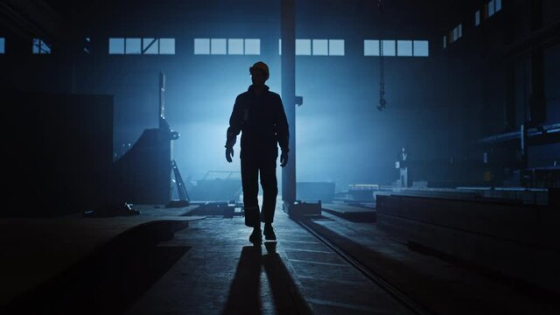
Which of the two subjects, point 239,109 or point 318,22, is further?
point 318,22

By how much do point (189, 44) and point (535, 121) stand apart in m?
14.8

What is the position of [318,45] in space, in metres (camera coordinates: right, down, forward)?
(1.89, -5.42, 21.70)

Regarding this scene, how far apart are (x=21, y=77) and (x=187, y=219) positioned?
19.1 meters

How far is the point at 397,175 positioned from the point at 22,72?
59.6 feet

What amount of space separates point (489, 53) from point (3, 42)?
21225mm

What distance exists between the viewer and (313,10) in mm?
20141

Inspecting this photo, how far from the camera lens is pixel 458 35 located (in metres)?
21.2

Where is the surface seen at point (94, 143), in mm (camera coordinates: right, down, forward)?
(-2906, -213, 7016)

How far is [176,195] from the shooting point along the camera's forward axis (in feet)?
66.2

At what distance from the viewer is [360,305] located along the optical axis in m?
1.87

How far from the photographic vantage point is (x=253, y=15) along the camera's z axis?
20.6 m

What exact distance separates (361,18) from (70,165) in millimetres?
17059

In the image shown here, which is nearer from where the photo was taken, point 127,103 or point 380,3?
point 380,3

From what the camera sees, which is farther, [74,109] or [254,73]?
[74,109]

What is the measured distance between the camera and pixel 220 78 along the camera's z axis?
850 inches

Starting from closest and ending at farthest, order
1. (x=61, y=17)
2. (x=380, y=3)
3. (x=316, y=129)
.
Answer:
(x=380, y=3)
(x=61, y=17)
(x=316, y=129)

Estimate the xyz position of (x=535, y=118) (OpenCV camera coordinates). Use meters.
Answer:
(8.83, -1.34, 15.42)

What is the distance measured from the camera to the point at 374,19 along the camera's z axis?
20.5 metres

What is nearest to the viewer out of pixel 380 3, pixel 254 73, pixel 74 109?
pixel 254 73

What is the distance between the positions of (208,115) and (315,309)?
69.6ft

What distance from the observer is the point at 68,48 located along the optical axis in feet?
65.4

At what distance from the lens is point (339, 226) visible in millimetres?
5785
